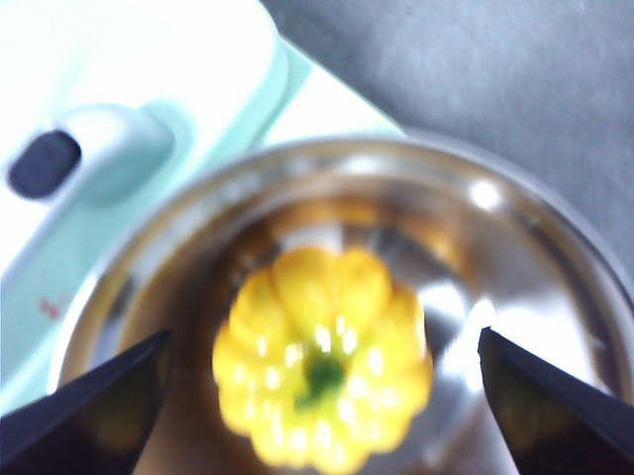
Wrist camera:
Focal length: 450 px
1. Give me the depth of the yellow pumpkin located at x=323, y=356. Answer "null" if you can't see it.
14.3 centimeters.
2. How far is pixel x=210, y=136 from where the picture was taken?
16.7 centimeters.
